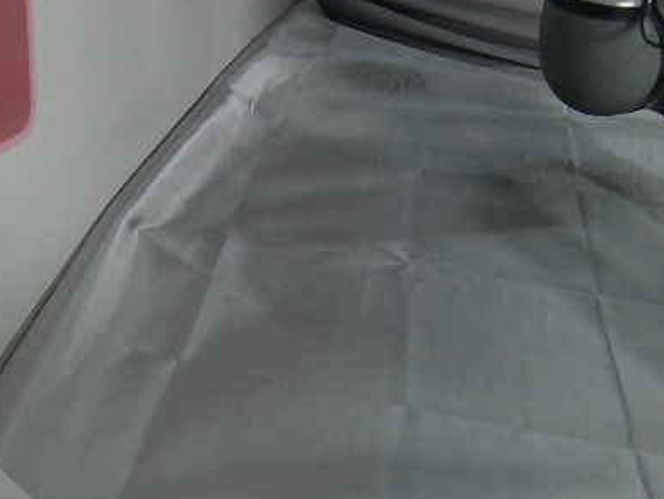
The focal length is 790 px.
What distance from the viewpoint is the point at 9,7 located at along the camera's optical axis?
0.329 meters

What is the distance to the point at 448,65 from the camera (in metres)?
1.243

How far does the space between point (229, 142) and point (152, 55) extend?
171 millimetres

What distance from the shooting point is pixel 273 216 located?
2.695 ft

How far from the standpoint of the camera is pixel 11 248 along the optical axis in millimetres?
549

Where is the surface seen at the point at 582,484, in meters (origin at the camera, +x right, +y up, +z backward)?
(0.192, -0.181, -0.619)

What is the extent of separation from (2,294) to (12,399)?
7.7 centimetres

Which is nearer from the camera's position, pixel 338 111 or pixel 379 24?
pixel 338 111

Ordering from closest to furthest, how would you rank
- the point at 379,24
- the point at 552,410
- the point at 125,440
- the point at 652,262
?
the point at 125,440, the point at 552,410, the point at 652,262, the point at 379,24

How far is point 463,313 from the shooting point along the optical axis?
759 millimetres

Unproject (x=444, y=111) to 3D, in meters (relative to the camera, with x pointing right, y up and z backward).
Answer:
(0.151, 0.186, -1.103)

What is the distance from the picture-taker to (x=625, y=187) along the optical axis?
3.340 feet

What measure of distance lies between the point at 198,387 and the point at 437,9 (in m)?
0.910

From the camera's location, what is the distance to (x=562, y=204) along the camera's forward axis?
3.134 ft

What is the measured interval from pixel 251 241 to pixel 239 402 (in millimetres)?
209

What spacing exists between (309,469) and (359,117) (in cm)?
56.4

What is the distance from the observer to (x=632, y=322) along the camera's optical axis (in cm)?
79.6

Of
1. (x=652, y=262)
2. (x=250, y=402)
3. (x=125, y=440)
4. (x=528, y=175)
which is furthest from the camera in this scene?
(x=528, y=175)

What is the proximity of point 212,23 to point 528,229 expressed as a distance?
0.422 metres

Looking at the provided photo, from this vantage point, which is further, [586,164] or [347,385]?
[586,164]

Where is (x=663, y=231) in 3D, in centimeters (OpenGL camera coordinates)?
(37.6, 1.9, -94.5)

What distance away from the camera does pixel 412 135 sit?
1025 millimetres

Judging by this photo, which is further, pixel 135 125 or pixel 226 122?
pixel 226 122
